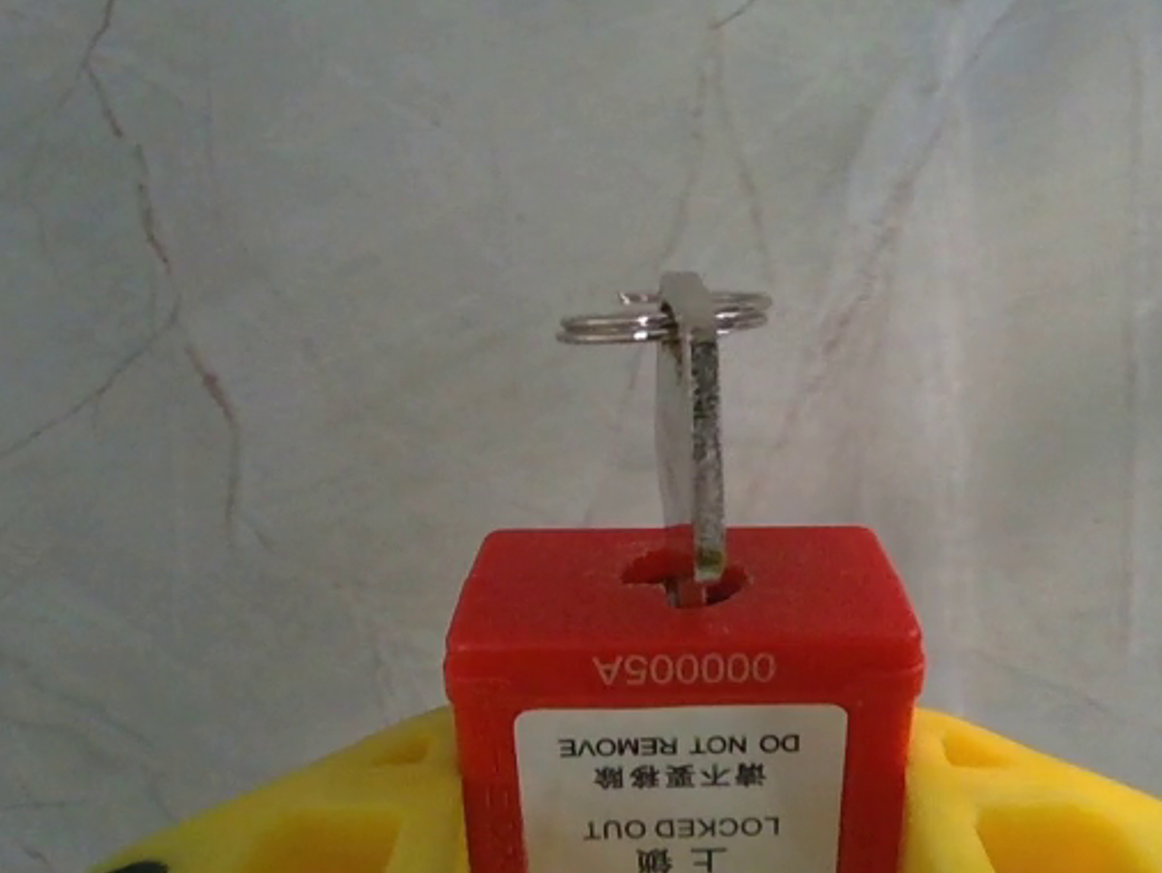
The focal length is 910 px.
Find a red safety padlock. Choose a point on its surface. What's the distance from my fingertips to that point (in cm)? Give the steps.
Where the fingertips would meet: pixel (688, 767), depth ≈ 9.3 cm
Red safety padlock: pixel (685, 699), depth ≈ 7.0 cm
Forward = object depth - fingertip depth = 7.0 - 9.3 = -2.3 cm
Right of the fingertips ≈ 0.0 cm
Down from the fingertips ≈ -1.4 cm
Straight-line distance = sqrt(forward^2 + right^2 + down^2) = sqrt((-2.3)^2 + 0.0^2 + (-1.4)^2) = 2.7 cm
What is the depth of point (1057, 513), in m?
0.149
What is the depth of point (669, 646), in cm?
6.9
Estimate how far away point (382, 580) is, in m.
0.133
